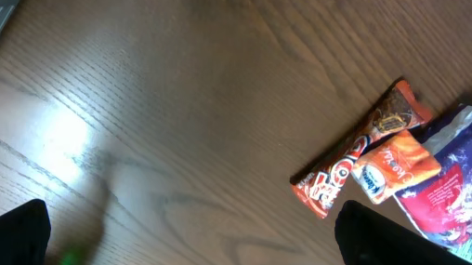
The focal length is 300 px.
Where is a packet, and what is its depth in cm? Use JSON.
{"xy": [397, 114], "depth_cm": 32.4}
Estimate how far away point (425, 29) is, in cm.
32.8
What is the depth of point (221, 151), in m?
0.341
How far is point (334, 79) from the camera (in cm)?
33.2
